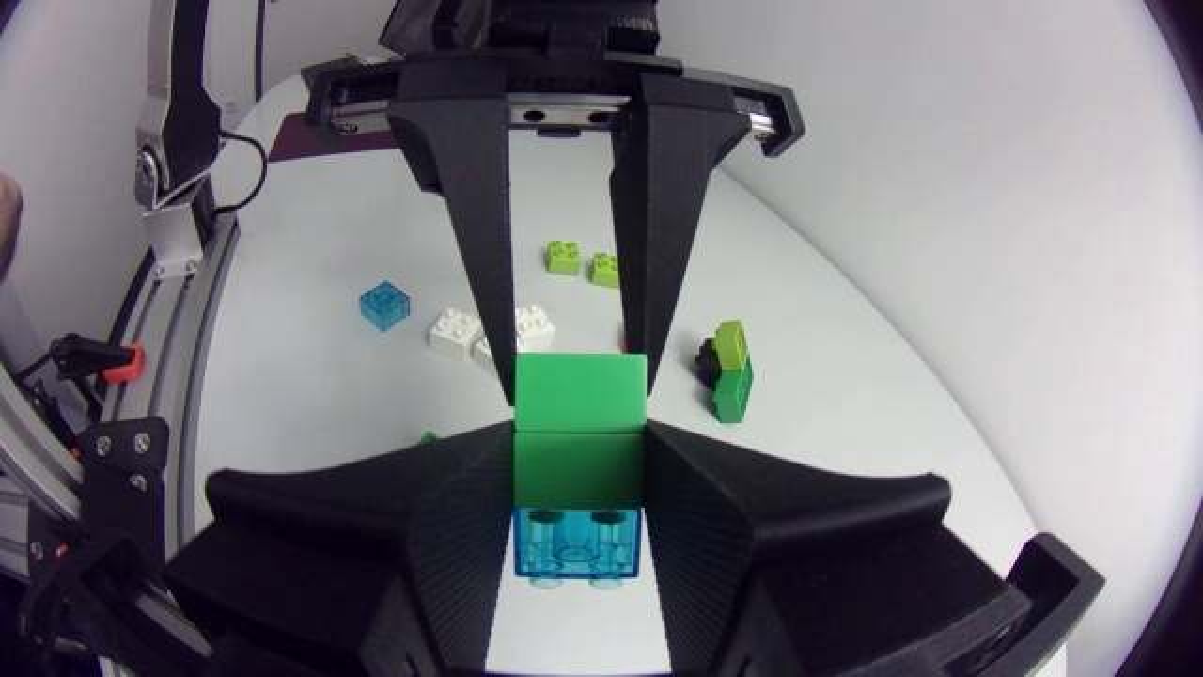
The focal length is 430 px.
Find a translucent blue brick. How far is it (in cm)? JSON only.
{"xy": [574, 544], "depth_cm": 9.2}
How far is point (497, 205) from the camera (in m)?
0.096
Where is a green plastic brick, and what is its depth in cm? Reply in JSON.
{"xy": [578, 392], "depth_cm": 9.9}
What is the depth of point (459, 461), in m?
0.063
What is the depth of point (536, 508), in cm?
9.3
